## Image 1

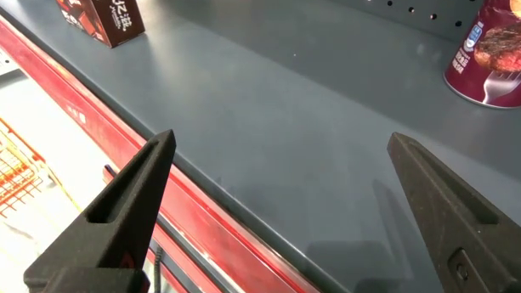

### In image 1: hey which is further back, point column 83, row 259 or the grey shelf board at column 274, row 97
The grey shelf board at column 274, row 97

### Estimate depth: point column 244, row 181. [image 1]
199 millimetres

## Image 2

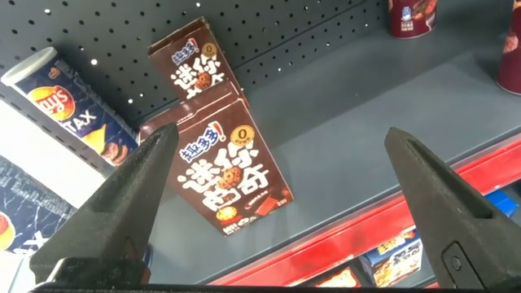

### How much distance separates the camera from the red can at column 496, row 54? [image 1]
225 millimetres

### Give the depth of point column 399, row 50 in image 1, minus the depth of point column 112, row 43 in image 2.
-93 millimetres

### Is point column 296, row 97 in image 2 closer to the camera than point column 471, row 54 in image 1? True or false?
False

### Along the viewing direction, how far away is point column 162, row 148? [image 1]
108 millimetres

